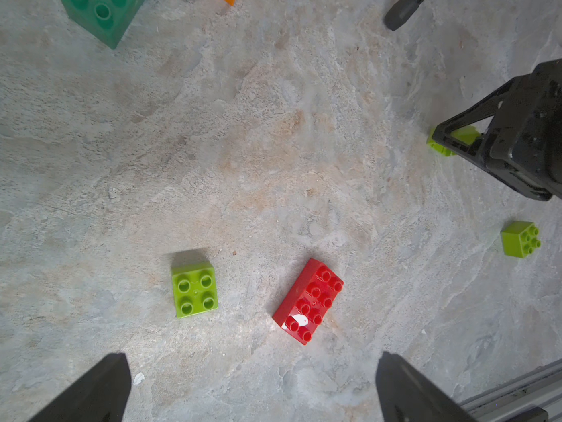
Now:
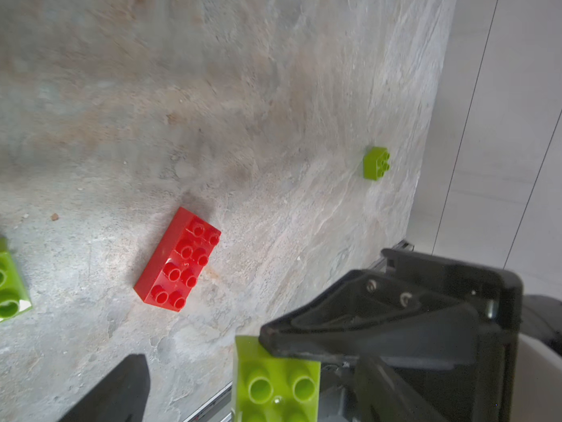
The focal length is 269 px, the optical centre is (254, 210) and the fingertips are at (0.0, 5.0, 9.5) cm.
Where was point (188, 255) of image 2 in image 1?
[316, 295]
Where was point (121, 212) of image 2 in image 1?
[271, 255]
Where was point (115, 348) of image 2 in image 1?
[253, 365]
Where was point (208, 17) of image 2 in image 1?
[339, 125]
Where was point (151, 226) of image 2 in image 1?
[288, 270]
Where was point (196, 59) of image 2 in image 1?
[329, 152]
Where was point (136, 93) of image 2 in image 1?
[289, 176]
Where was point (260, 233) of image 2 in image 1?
[379, 294]
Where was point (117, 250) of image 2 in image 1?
[265, 284]
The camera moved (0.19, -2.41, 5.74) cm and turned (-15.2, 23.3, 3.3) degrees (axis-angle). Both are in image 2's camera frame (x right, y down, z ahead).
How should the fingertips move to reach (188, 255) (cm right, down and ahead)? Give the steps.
Match in image 1: (316, 295)
Lens distortion: small, but non-square pixels can throw off triangulation
Estimated depth ≈ 18.3 cm
Right of the camera ≈ -4.5 cm
Down from the camera ≈ 2.8 cm
From the fingertips = (right, down, depth) - fingertips = (-4.5, 2.8, 18.3) - (0.0, 5.0, 9.5) = (-4.5, -2.2, 8.8) cm
Would closing now pinch that exact spot? no
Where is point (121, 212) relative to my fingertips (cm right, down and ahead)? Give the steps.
Match in image 1: (271, 255)
Lens distortion: small
Corrected for the turn = (271, 255) rotated by (15.2, -23.3, -3.3) degrees = (158, 185)
Shift in x = 158 - 121 = 37 px
Pixels from centre = 158 - 254 = -96 px
Depth = (focal length × move right - pixels from centre × move ahead) / shift = (269 × 0.19 - (-96) × 5.74) / 37 = (51.11 - (-551.04)) / 37 = 602.15 / 37 = 16.3 cm
Right of the camera = (x - centre x) × depth / focal length = (121 - 254) × 16.3 / 269 = -8.1 cm
Down from the camera = (y - centre y) × depth / focal length = (212 - 210) × 16.3 / 269 = 0.1 cm
From the fingertips = (right, down, depth) - fingertips = (-8.1, 0.1, 16.3) - (0.0, 5.0, 9.5) = (-8.1, -4.9, 6.8) cm
Would closing now pinch that exact spot? no
